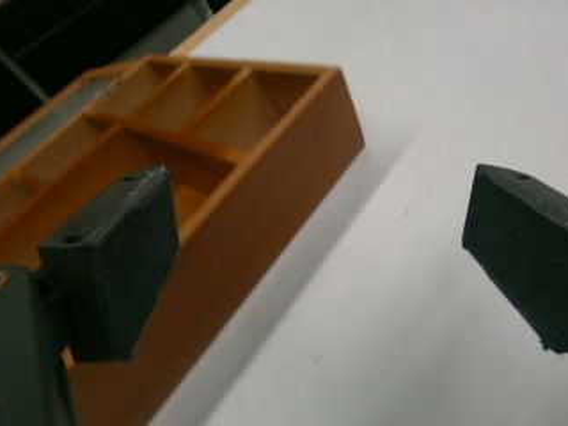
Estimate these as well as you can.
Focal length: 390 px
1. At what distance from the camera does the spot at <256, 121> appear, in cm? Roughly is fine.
23cm
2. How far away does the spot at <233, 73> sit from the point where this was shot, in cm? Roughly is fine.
23cm
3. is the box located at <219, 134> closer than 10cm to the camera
no
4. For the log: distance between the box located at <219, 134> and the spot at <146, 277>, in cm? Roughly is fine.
15cm
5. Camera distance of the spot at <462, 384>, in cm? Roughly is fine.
13cm
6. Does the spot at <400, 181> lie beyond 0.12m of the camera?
yes
